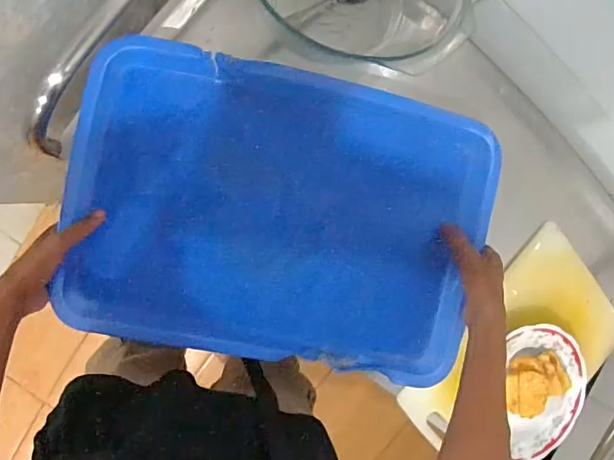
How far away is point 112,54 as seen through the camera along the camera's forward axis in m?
0.52

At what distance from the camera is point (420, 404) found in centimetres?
66.5

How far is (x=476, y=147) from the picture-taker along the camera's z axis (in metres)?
0.62

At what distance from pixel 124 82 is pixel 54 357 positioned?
94.3 centimetres

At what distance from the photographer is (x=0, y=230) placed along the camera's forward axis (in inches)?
46.28

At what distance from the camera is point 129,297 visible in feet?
1.84

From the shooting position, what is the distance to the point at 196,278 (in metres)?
0.58

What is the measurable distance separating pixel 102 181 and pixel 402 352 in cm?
39.6

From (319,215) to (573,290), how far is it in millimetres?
395

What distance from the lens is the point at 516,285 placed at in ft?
2.27

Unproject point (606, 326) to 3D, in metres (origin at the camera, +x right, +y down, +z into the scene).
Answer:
(0.456, 0.124, 0.718)

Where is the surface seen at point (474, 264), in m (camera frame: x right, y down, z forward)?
(0.177, 0.032, 0.552)

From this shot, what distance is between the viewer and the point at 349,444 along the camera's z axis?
132.2cm

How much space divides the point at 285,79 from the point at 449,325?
339 mm

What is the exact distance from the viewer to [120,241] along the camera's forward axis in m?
0.55

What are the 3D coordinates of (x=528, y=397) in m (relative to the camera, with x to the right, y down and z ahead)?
(0.300, 0.212, 0.653)
